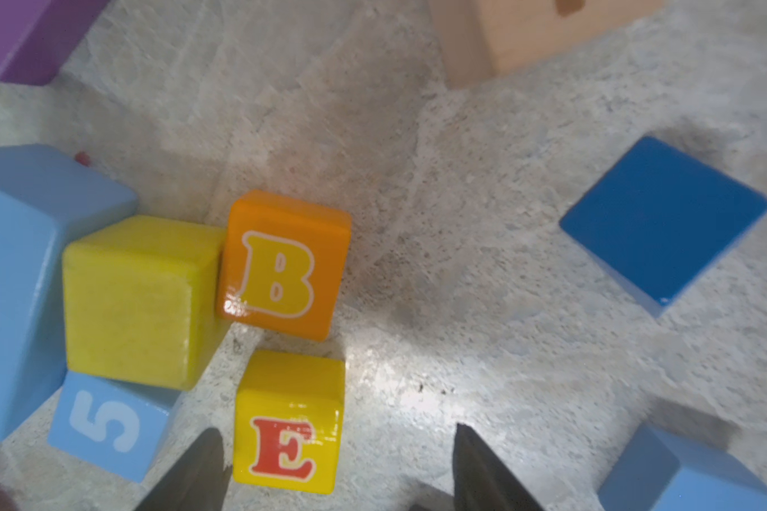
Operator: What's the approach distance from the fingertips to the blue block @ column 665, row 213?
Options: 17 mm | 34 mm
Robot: 17 mm
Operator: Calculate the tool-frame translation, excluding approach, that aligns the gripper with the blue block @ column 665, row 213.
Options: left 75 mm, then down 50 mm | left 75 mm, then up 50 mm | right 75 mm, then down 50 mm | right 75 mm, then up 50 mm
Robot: right 75 mm, then up 50 mm
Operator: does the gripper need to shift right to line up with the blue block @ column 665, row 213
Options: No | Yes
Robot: Yes
